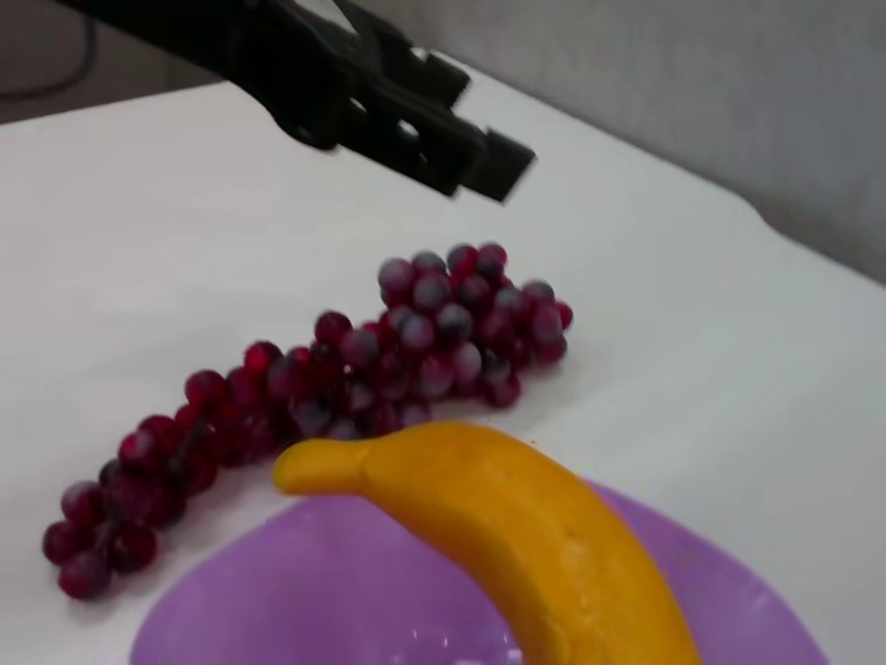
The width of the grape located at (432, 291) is 2.0 centimeters.
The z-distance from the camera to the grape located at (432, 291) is 41.3 centimeters.
